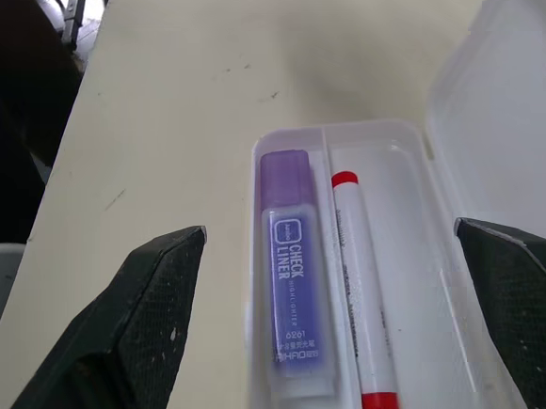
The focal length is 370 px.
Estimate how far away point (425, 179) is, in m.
0.199
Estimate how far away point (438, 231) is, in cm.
18.2
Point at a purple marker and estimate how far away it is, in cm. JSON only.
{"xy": [299, 319], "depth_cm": 14.7}
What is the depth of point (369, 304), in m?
0.165
